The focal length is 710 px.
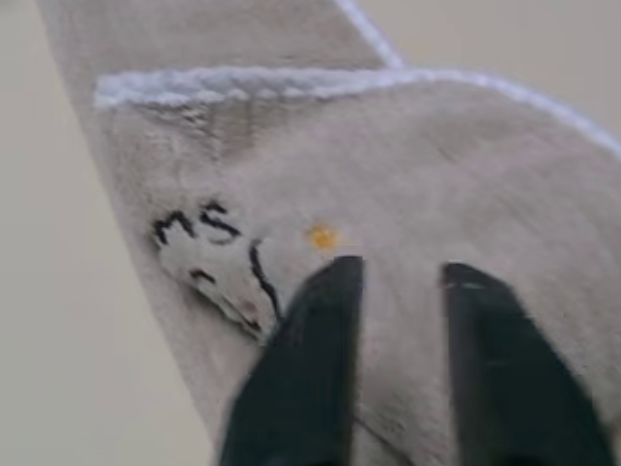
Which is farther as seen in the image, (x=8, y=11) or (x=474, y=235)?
(x=8, y=11)

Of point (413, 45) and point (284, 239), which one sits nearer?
point (284, 239)

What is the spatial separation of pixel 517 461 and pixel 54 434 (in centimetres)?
12.3

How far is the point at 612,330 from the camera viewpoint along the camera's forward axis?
0.154 metres

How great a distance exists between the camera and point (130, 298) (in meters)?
0.196

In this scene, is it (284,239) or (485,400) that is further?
(284,239)

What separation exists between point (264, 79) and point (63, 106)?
72mm

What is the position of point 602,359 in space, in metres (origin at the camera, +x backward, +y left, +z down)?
(-0.153, -0.064, 0.028)

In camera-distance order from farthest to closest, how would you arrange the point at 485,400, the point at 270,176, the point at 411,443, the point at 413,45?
1. the point at 413,45
2. the point at 270,176
3. the point at 411,443
4. the point at 485,400

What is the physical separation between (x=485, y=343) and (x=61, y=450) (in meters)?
0.112

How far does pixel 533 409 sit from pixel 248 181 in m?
0.132

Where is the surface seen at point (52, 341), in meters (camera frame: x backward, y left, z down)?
(-0.185, 0.067, 0.028)

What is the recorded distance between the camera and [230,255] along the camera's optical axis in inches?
6.90

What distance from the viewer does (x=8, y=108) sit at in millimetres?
242

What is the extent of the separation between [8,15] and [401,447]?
0.232m

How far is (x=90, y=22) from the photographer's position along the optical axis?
273 mm

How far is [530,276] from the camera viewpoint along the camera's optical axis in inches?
6.27

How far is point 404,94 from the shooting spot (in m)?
0.228

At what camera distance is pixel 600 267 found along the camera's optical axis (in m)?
0.160

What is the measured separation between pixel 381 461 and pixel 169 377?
0.064 meters

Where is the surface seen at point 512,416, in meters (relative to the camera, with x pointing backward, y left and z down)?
(-0.087, -0.025, 0.023)

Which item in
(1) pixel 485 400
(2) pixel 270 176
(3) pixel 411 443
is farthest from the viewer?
(2) pixel 270 176

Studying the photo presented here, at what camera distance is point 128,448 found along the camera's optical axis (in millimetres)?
168
